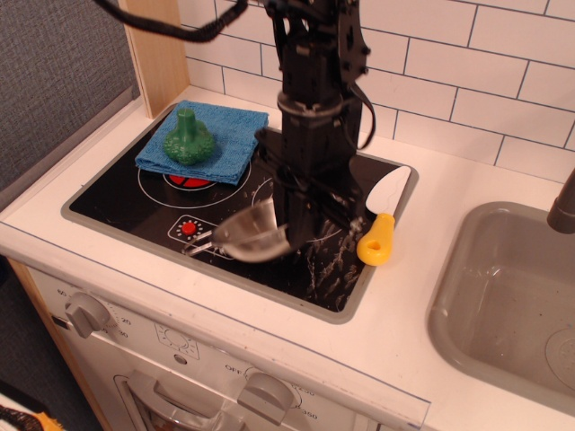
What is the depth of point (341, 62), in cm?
30.4
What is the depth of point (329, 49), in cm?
30.6
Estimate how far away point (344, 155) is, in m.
0.365
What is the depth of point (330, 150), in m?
0.352
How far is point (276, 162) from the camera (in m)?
0.391
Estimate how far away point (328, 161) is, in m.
0.357
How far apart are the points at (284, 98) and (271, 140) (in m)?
0.052
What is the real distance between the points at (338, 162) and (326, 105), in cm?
4.7
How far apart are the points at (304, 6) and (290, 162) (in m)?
0.121
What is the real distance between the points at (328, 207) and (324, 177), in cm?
2.2
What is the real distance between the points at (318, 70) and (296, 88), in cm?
2.1
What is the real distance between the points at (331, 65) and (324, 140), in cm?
5.0
